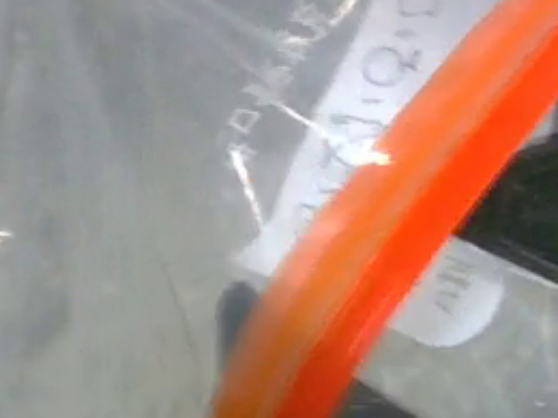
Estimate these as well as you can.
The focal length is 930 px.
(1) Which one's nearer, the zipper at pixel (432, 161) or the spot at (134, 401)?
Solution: the zipper at pixel (432, 161)
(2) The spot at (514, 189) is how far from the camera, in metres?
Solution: around 0.192 metres
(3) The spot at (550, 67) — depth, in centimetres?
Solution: around 10.9 centimetres
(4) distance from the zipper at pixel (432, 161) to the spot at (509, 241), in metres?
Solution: around 0.096 metres
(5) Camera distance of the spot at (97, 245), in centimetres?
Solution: around 38.0 centimetres
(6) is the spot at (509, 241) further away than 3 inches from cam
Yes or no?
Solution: yes
